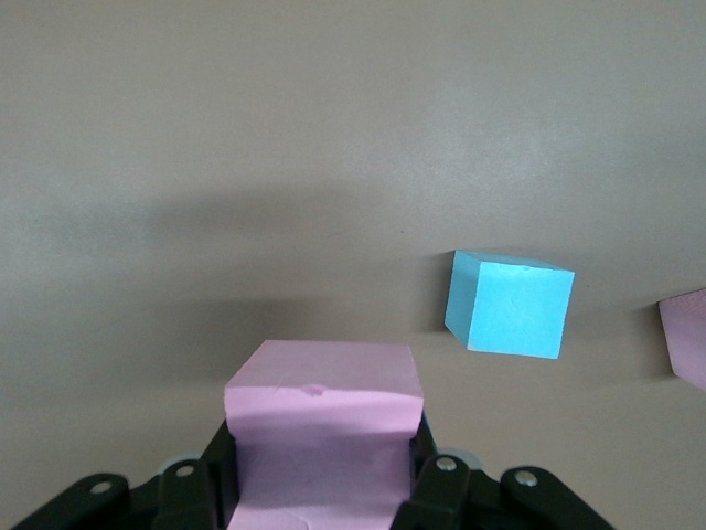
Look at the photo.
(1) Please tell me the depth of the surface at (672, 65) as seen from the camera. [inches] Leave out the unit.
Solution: 12.0
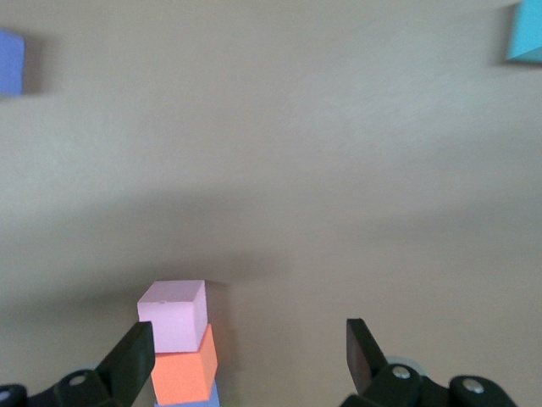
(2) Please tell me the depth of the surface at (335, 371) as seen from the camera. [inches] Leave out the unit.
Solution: 16.6
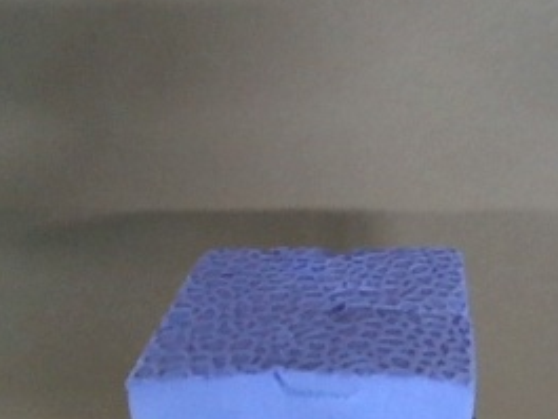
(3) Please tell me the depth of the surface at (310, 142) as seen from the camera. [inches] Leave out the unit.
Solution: 9.0
